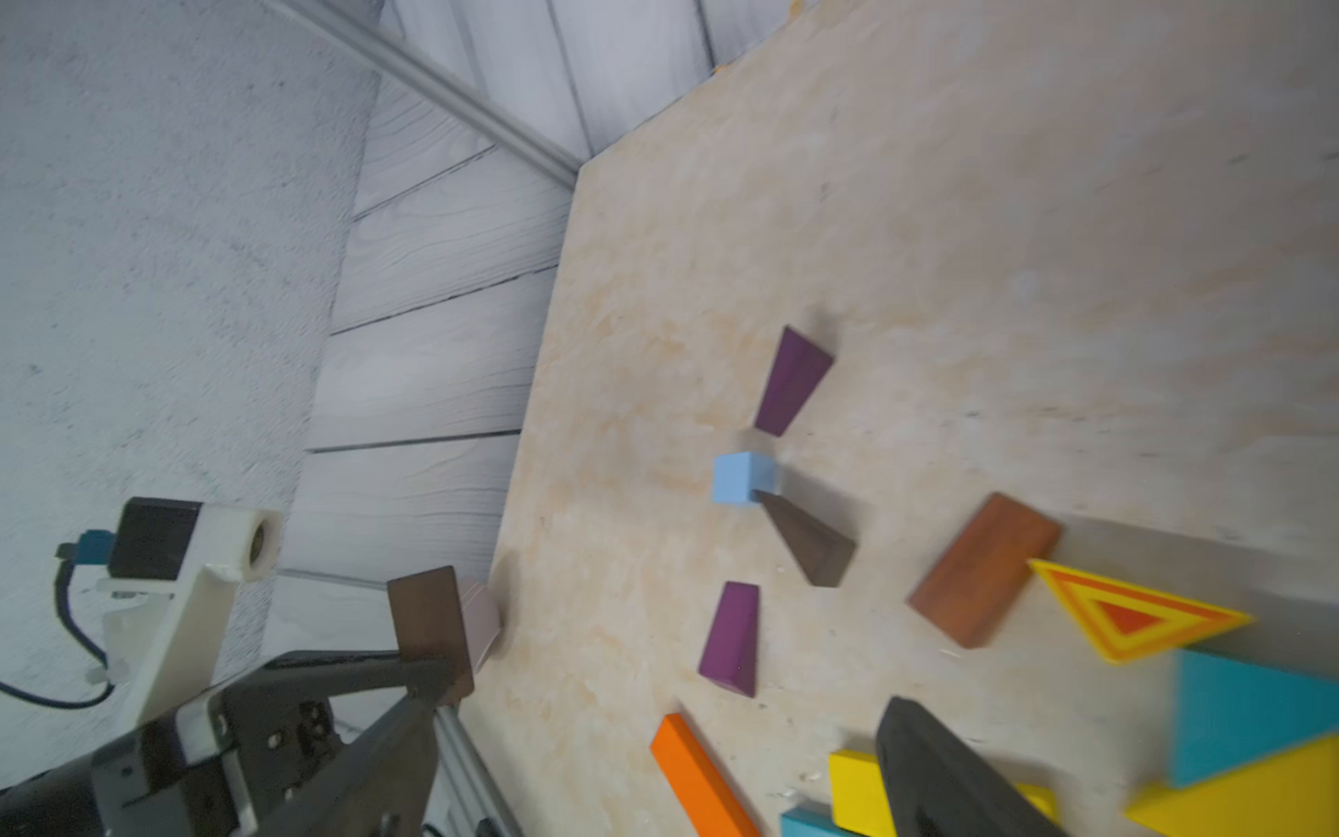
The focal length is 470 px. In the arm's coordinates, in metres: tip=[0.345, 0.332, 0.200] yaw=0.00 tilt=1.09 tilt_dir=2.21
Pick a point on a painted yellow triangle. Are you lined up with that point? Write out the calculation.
Painted yellow triangle: pixel (1132, 620)
Going straight down, the gripper lands at: (978, 662)
Gap right in the picture ≈ 0.057 m
Gap up in the picture ≈ 0.018 m
Picture right, in the arm's axes = (cos(yaw), sin(yaw)) = (cos(0.00), sin(0.00)) = (1.000, 0.000)
Picture up, in the arm's axes = (-sin(yaw), cos(yaw)) = (0.000, 1.000)
Move = gap right × picture right + gap up × picture up = 0.057 × (1.000, 0.000) + 0.018 × (0.000, 1.000) = (0.057, 0.018) m
Goal = tip + move = (0.345, 0.332) + (0.057, 0.018) = (0.402, 0.350) m
Distance to move = √(0.057² + 0.018²) = 0.060 m
Lined up (within 0.02 m)? 0.060 ≥ 0.02, so no
